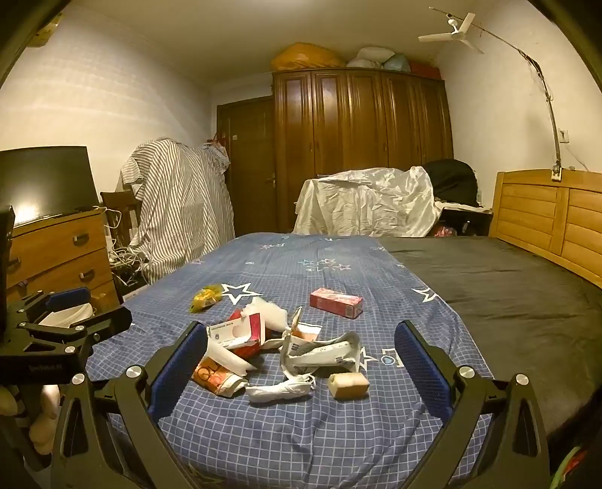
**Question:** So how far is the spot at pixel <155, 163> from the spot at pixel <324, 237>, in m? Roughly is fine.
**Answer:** 1.35

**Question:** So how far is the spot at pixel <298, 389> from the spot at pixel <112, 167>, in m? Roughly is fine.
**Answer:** 1.88

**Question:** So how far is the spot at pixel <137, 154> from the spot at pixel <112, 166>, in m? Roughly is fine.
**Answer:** 0.25

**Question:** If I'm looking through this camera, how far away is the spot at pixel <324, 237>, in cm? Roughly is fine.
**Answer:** 138

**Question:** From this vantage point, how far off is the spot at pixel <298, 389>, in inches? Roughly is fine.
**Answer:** 11

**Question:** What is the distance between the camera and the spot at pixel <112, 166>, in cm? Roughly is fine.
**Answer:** 120

